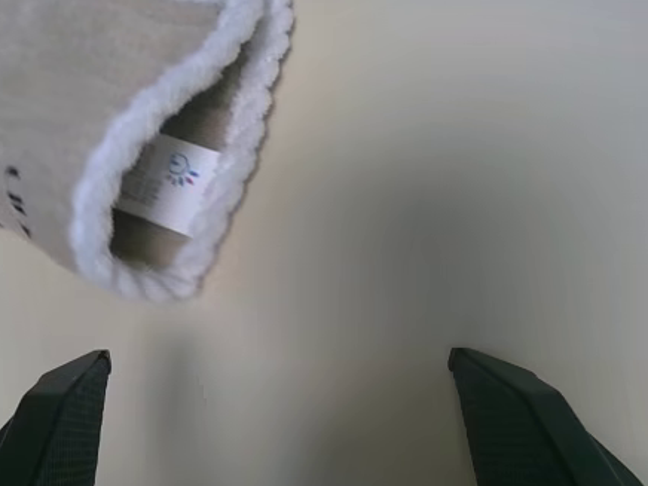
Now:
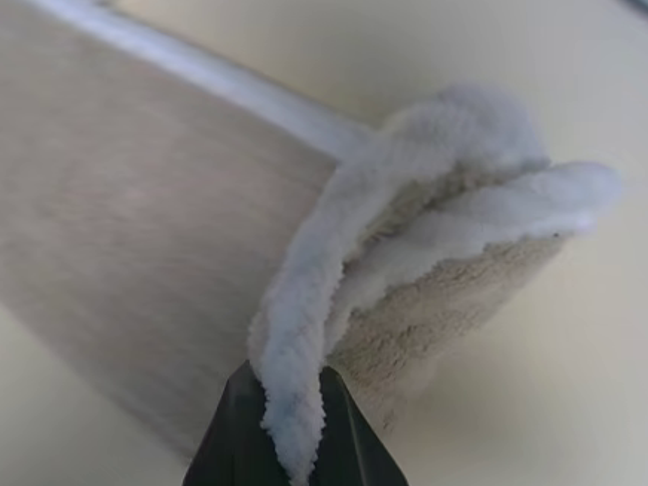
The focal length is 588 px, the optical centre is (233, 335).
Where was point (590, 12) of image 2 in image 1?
out of view
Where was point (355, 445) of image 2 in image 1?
on the gripper
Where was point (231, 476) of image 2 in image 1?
on the gripper
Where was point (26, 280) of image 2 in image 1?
out of view
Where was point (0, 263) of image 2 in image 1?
out of view
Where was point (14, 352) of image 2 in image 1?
out of view
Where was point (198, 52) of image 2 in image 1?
out of view
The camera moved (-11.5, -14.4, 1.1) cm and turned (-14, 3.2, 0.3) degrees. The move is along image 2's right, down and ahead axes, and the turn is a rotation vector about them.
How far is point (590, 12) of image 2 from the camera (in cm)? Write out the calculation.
Same point in image 1: out of view, so can't triangulate
Estimated depth ≈ 14.9 cm
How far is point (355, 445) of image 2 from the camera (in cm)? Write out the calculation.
Same point in image 1: it moves with the camera, so can't triangulate
Estimated depth ≈ 9.5 cm
